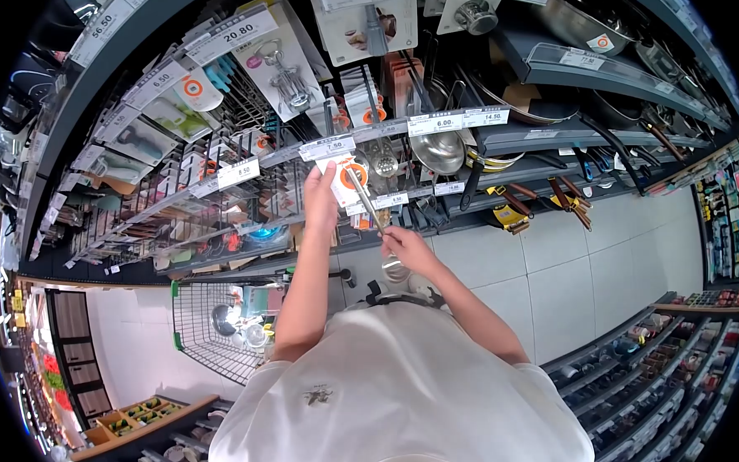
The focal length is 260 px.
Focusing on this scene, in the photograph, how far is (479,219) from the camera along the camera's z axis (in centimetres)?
137.2

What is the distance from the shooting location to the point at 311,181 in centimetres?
48.2

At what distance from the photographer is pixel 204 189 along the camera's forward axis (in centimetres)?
46.7

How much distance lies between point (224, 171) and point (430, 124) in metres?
0.40

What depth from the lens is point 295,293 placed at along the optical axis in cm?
44.8

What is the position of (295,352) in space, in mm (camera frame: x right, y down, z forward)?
(-127, 205, 390)

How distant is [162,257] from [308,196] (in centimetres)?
164.5

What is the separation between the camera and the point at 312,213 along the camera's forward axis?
467 millimetres

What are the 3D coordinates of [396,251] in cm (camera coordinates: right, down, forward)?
(5.6, 4.2, 52.8)

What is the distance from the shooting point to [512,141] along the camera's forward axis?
0.52 m

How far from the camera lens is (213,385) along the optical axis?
171.2cm

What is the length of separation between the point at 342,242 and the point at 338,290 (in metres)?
0.32

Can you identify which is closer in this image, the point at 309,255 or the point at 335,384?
the point at 335,384

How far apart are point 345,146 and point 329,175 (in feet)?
0.22

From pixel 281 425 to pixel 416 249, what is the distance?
0.38 meters

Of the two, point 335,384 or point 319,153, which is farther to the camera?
point 319,153

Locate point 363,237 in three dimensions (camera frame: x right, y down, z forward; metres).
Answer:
(-0.035, 0.035, 1.471)

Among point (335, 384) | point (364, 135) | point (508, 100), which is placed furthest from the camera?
point (508, 100)

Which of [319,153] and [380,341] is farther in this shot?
[319,153]

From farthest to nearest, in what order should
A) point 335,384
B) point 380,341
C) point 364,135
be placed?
point 364,135 > point 380,341 > point 335,384

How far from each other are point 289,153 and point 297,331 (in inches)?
12.70

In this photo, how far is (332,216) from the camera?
1.610 feet

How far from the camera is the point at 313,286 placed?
0.45 m
